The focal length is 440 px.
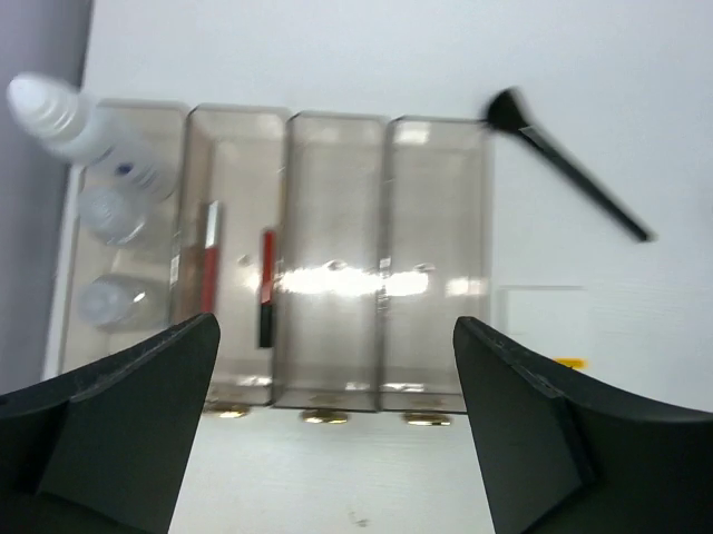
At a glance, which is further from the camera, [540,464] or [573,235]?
[573,235]

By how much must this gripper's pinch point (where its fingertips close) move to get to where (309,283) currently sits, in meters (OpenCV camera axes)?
(-0.032, -0.009, 0.233)

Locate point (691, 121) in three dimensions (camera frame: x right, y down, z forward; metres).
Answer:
(0.316, -0.142, 0.401)

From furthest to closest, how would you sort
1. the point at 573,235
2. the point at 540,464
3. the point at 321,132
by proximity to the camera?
the point at 573,235 > the point at 321,132 > the point at 540,464

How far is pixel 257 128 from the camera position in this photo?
14.50 inches

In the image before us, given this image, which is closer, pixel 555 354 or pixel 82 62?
pixel 555 354

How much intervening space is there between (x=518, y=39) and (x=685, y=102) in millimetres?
167

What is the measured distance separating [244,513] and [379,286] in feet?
0.74

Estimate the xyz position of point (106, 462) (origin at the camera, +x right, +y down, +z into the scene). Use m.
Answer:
(-0.048, 0.037, 0.084)

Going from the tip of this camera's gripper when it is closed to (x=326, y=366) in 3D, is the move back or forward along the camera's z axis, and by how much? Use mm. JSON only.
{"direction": "forward", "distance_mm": 227}

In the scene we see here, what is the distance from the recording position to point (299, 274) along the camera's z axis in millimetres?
383

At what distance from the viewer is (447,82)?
15.80 inches

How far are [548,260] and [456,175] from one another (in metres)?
0.11

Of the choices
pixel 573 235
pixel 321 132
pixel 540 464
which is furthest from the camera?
pixel 573 235

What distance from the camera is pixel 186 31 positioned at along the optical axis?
404mm

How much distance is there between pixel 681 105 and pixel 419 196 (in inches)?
10.34

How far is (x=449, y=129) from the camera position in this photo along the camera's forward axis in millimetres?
348

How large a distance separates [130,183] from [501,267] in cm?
31.4

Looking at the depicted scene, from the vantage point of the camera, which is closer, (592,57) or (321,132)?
(321,132)

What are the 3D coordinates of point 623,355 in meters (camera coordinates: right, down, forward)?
(0.240, 0.072, 0.381)

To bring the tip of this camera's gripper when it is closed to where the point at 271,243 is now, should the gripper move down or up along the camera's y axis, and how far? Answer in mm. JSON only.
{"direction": "up", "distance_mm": 44}

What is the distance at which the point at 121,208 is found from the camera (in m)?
0.28

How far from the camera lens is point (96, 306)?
0.27 m

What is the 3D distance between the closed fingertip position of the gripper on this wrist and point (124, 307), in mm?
194

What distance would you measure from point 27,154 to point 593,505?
0.48 metres

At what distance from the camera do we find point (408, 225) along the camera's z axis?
15.30 inches

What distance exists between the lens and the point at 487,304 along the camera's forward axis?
1.257ft
